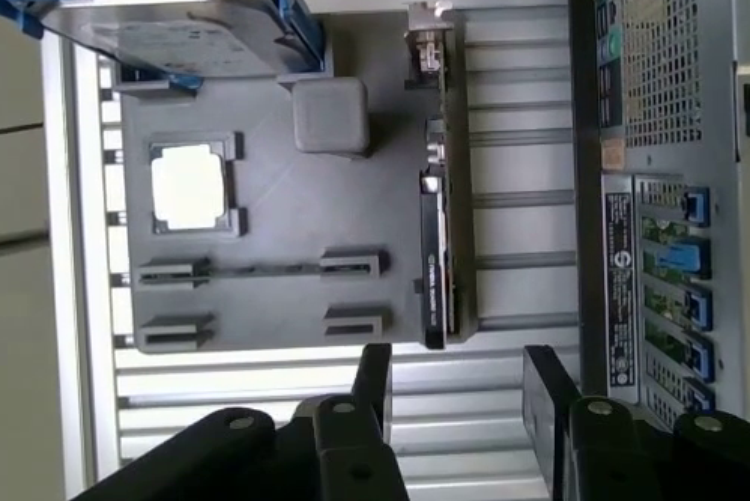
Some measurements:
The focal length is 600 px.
Input: For a person standing opposite the camera and facing it, which side of the gpu is the processor chip located at <190, 185> on from their point of view, left or right?
Output: Right
Input: In a copy of this image mirrored left-to-right, is the gpu to the right or left of the processor chip located at <190, 185>?
Output: Left
Input: Scanning this photo from bottom to top, which of the gpu or the grey block located at <329, 115> do you reach last?
Output: The grey block
Input: If they were matching objects, which would take up more pixels in this wrist-camera shot, the grey block located at <329, 115> or the processor chip located at <190, 185>?
Output: The grey block
